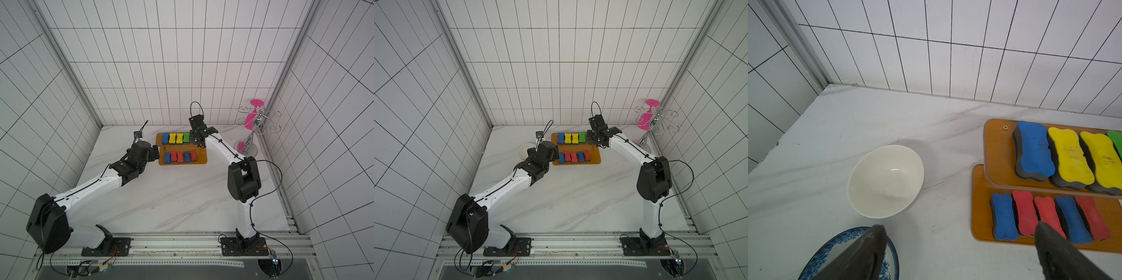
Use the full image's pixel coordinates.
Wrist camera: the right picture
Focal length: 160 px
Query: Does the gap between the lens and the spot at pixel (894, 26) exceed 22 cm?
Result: Yes.
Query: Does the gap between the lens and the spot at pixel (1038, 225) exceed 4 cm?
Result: Yes.
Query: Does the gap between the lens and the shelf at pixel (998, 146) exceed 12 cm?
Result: Yes.
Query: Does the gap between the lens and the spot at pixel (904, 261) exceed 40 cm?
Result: No.
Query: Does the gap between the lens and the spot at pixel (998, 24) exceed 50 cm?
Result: No.
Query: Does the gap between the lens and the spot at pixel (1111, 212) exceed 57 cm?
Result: No.
